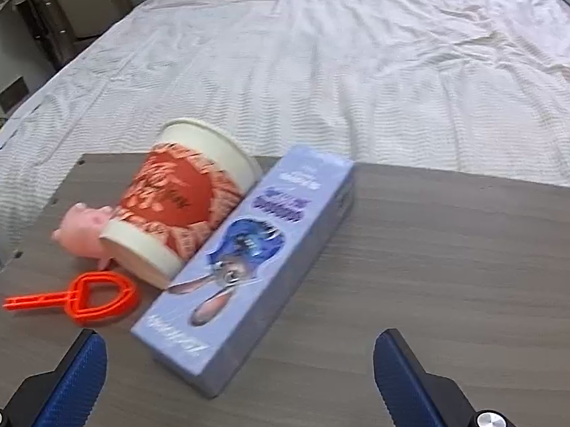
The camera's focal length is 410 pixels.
Is pulling the cup @ (195, 176) to the left in the photo a way to move it away from the pink pig toy @ (83, 224)? Answer: No
If you cropped inward from the right edge of this photo, which would be cut off first, the cup @ (195, 176) or the pink pig toy @ (83, 224)? Answer: The cup
